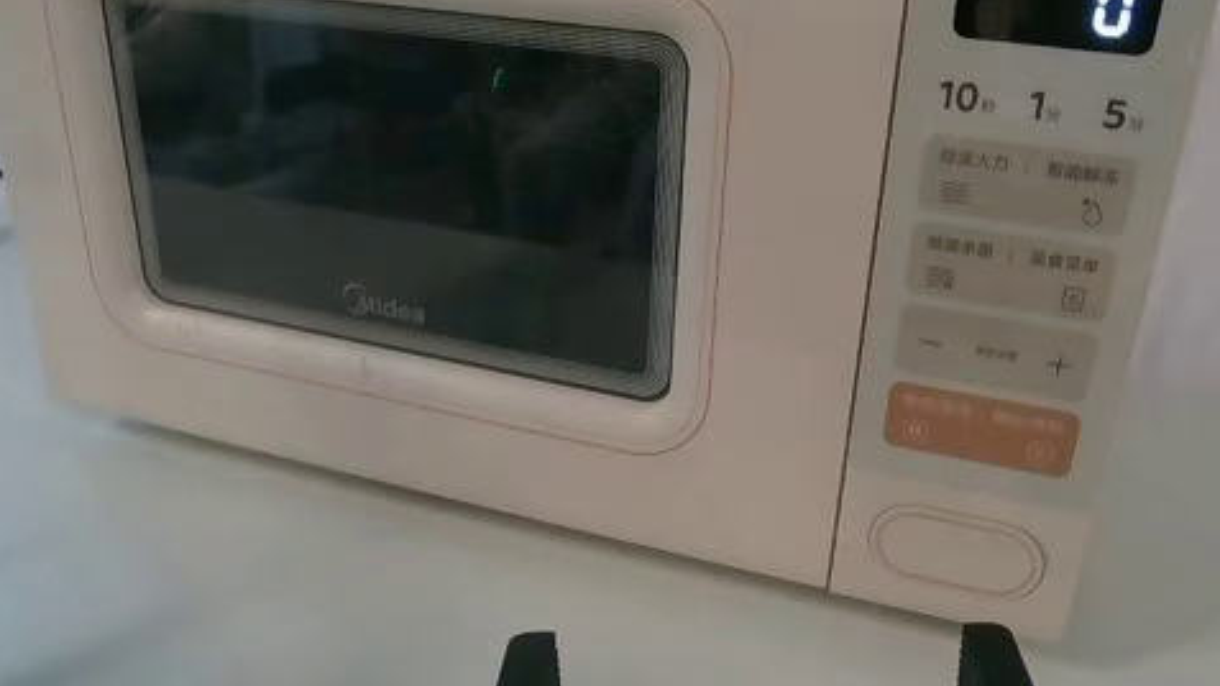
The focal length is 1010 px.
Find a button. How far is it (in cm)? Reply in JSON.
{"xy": [973, 554], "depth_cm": 33.1}
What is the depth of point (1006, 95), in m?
0.28
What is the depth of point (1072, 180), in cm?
28.2
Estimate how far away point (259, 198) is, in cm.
37.2
